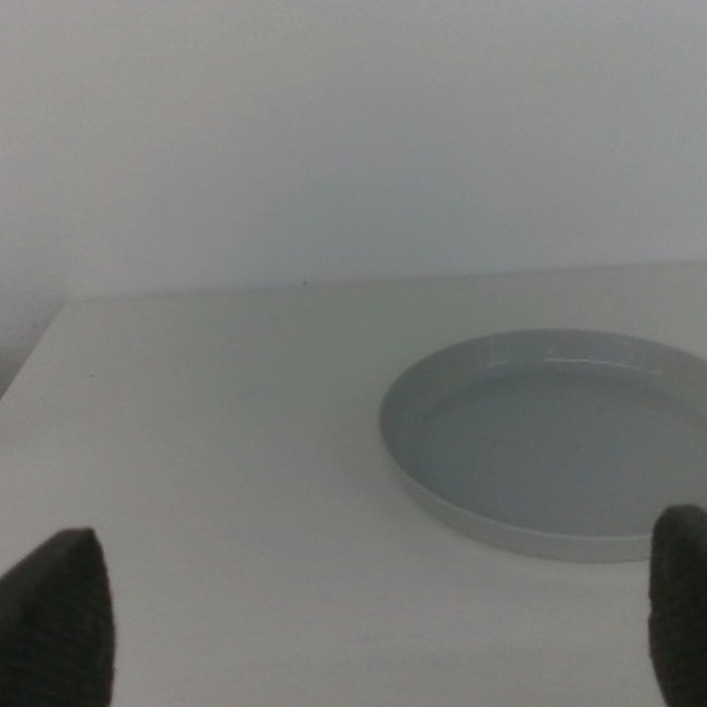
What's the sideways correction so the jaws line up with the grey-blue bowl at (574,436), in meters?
Maybe 0.105 m to the right.
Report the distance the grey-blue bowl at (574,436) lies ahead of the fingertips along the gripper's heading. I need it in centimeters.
Looks like 30.0 cm.
